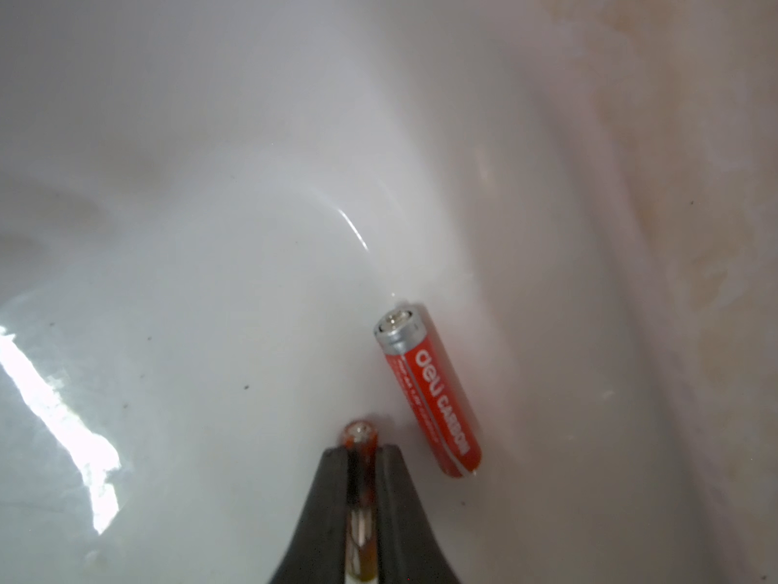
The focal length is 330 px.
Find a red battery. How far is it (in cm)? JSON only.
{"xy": [401, 335], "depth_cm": 8.9}
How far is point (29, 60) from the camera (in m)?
0.076
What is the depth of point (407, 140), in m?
0.094
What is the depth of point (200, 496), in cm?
9.3
